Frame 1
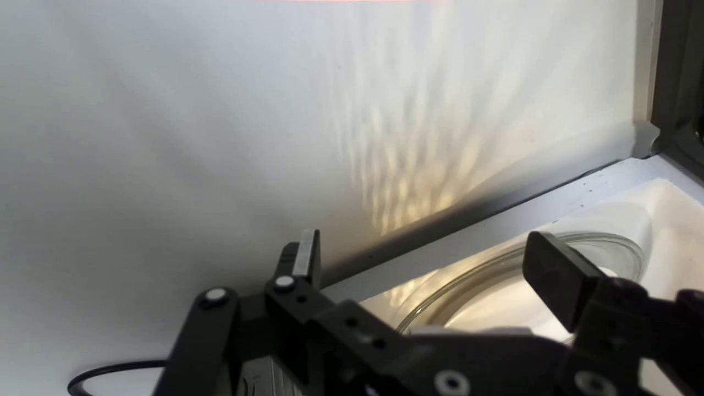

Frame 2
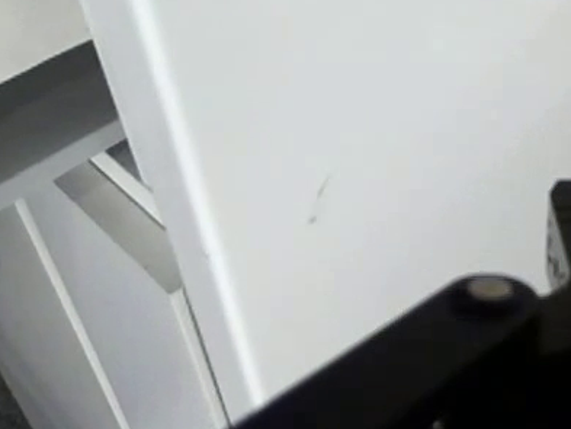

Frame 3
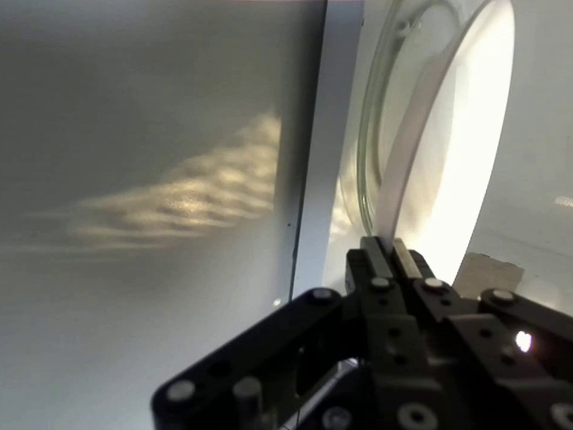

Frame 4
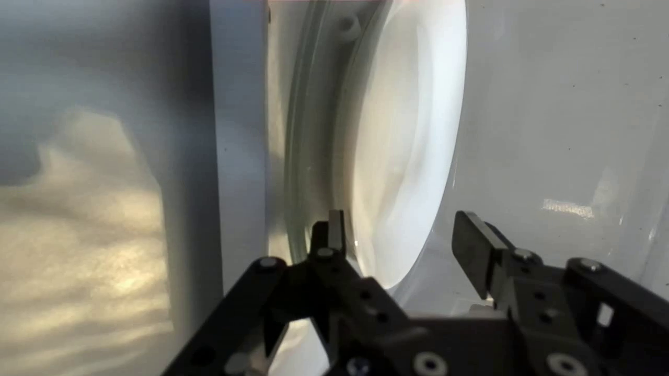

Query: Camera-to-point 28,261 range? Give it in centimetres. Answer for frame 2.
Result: 68.3
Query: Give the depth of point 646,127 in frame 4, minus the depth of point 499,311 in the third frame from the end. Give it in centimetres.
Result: 17.1
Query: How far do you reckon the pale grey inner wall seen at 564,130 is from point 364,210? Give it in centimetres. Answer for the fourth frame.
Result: 23.4
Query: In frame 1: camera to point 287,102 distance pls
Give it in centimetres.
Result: 22.7
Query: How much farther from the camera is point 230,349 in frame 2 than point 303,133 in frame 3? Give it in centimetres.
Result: 7.3
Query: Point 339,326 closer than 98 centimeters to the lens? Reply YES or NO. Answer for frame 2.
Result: YES
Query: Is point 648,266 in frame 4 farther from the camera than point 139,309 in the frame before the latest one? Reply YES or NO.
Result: YES
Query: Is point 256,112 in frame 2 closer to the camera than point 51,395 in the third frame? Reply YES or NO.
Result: NO
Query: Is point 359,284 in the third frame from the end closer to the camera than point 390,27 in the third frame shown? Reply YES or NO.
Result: NO
